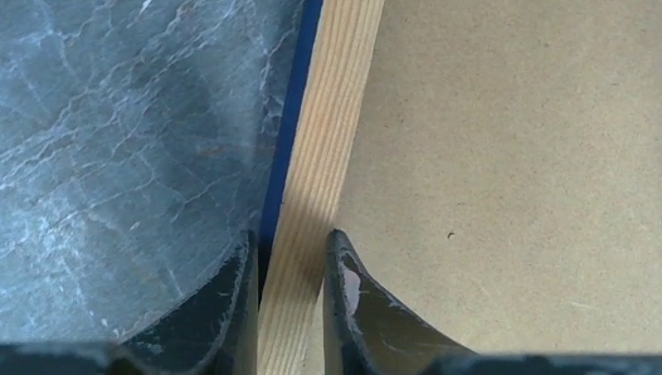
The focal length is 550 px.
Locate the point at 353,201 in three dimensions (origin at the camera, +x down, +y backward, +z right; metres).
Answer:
(0.004, -0.156, 0.006)

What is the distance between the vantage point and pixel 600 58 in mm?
165

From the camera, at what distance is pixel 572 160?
171mm

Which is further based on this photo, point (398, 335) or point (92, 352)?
point (398, 335)

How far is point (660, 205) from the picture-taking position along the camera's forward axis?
184mm

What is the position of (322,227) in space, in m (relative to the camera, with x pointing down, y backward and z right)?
(0.010, -0.142, -0.002)

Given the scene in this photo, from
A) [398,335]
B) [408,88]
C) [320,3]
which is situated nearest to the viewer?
[398,335]

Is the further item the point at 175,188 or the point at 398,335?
the point at 175,188

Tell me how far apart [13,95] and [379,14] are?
0.093m

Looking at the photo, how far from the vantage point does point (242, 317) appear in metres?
0.090

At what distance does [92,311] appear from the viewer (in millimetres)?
147

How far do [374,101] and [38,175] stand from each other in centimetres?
9.1

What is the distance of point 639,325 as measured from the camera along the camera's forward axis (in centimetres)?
19.2

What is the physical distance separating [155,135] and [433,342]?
9.2cm

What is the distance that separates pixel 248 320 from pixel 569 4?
5.12 inches

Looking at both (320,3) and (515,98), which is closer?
(320,3)

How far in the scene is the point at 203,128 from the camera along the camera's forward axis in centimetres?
14.4

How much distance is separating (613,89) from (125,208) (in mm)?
148

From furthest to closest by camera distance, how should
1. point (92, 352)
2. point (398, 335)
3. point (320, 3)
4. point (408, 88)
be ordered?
1. point (408, 88)
2. point (320, 3)
3. point (398, 335)
4. point (92, 352)

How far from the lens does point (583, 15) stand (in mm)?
160

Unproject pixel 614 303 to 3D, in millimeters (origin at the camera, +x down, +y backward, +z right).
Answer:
(39, -187, 94)

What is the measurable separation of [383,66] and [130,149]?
71 mm

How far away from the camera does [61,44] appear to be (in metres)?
0.129
